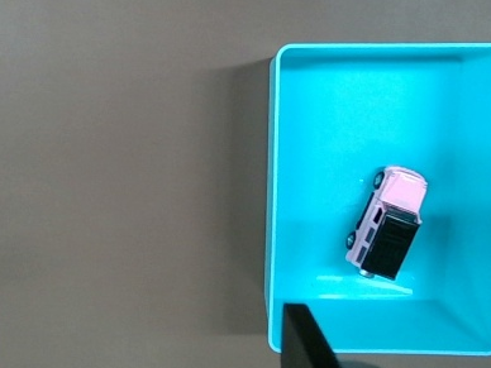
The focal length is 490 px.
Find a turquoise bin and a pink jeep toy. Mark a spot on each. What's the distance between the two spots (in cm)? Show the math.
Turquoise bin: at (438, 109), depth ≈ 55.7 cm
Pink jeep toy: at (381, 238), depth ≈ 53.4 cm
Gap across the image ≈ 16.1 cm
Depth gap = 55.7 - 53.4 = 2.3 cm
Straight-line distance = √(gap across the image² + depth gap²) = √(16.1² + 2.3²) = 16.3 cm
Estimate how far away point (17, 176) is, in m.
0.59
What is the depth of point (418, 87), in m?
0.56
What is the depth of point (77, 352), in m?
0.63
